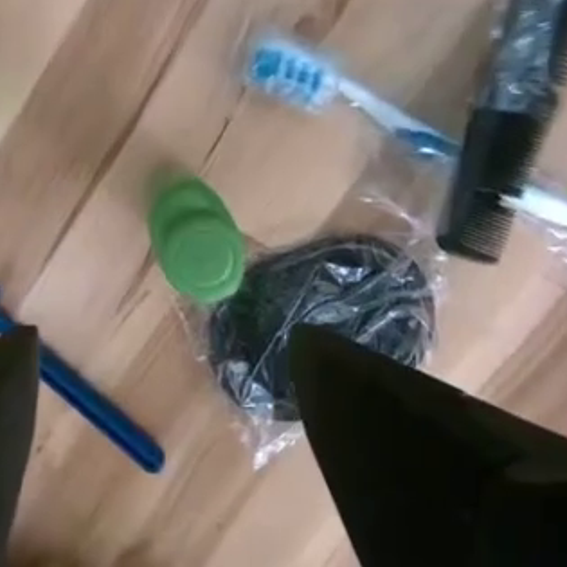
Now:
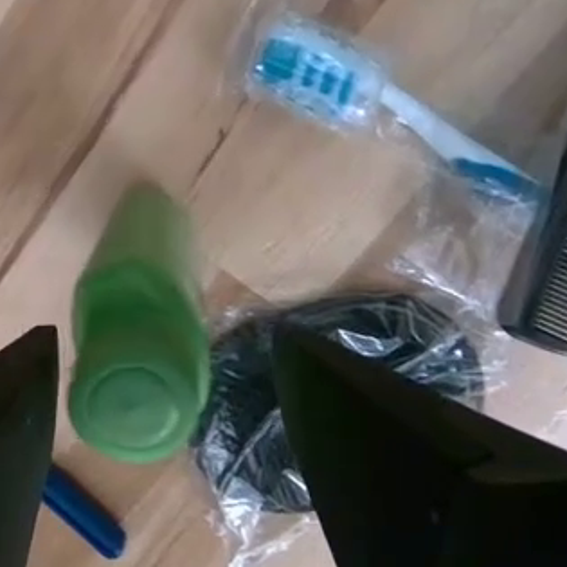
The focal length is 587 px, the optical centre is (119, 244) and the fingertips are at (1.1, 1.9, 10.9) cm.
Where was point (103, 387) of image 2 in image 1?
[185, 245]
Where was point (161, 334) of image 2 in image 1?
[222, 217]
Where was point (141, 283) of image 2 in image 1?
[197, 200]
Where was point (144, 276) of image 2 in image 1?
[201, 194]
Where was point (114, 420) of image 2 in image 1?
[194, 269]
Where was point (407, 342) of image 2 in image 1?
[374, 269]
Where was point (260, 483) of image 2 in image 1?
[272, 388]
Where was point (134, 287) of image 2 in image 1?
[193, 204]
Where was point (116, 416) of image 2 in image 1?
[195, 266]
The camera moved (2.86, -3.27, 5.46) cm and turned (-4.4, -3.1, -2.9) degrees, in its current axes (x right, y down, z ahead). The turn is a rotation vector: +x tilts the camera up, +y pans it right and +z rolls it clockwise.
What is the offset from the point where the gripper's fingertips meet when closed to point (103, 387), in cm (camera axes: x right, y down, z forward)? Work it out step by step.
Match in image 1: (185, 245)
Lens distortion: small
Without the rotation = (185, 245) rotated by (4.4, 3.1, 2.9) degrees = (219, 204)
Disparity in y = 204 − 387 = -183 px
Pixels from centre = 204 − 244 = -40 px
Depth = (focal length × move down − pixels from centre × move ahead) / disparity = (587 × (-3.27) − (-40) × 5.46) / (-183) = (-1919.49 − (-218.4)) / (-183) = -1701.09 / (-183) = 9.3 cm
Right of the camera = (x − centre x) × depth / focal length = (103 − 119) × 9.3 / 587 = -0.3 cm
Down from the camera = (y − centre y) × depth / focal length = (387 − 244) × 9.3 / 587 = 2.3 cm
Offset = (right, down, depth) − fingertips = (-0.3, 2.3, 9.3) − (1.1, 1.9, 10.9) = (-1.4, 0.4, -1.6) cm
Between the fingers? yes
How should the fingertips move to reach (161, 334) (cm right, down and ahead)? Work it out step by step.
Match in image 1: (222, 217)
Lens distortion: small
Without the rotation = (222, 217) rotated by (4.4, 3.1, 2.9) degrees = (258, 177)
Disparity in y = 177 − 334 = -157 px
Pixels from centre = 177 − 244 = -67 px
Depth = (focal length × move down − pixels from centre × move ahead) / disparity = (587 × (-3.27) − (-67) × 5.46) / (-157) = (-1919.49 − (-365.82)) / (-157) = -1553.67 / (-157) = 9.9 cm
Right of the camera = (x − centre x) × depth / focal length = (161 − 119) × 9.9 / 587 = 0.7 cm
Down from the camera = (y − centre y) × depth / focal length = (334 − 244) × 9.9 / 587 = 1.5 cm
Offset = (right, down, depth) − fingertips = (0.7, 1.5, 9.9) − (1.1, 1.9, 10.9) = (-0.4, -0.4, -1.0) cm
Between the fingers? yes
